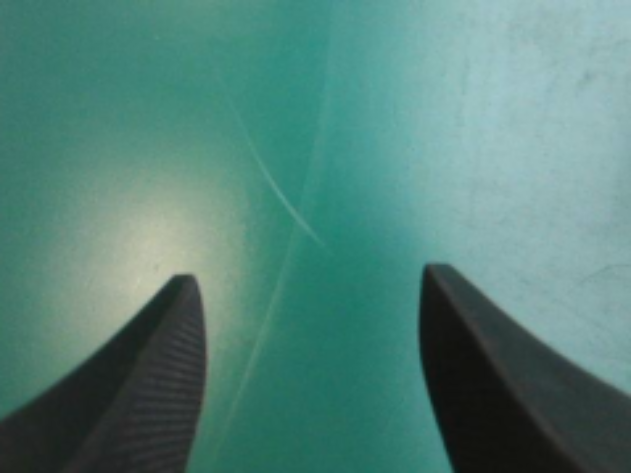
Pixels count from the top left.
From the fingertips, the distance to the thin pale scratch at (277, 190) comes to 18.4 cm.
